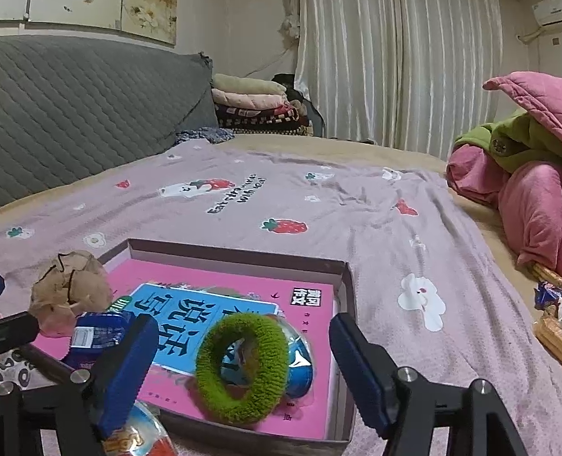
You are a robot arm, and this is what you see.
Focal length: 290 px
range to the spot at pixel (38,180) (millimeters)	613
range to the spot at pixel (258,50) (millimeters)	2415
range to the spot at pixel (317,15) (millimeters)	2105
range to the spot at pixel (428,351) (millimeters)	231
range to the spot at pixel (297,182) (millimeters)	696
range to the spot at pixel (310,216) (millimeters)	528
